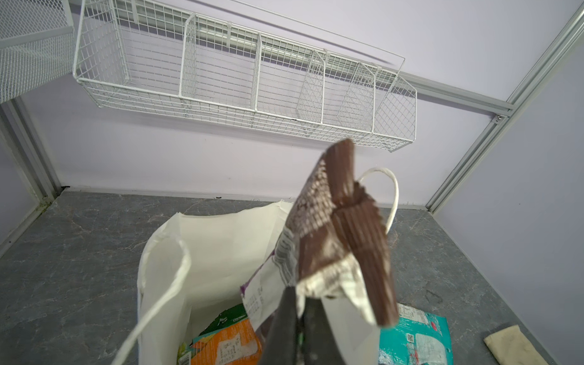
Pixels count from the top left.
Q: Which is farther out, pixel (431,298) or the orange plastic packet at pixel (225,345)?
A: pixel (431,298)
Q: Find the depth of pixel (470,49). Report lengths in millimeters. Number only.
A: 505
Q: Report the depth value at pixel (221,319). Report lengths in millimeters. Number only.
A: 347
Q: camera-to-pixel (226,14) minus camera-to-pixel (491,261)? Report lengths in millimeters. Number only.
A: -301
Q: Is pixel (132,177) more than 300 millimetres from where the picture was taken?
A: yep
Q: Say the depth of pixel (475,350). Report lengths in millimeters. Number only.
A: 455
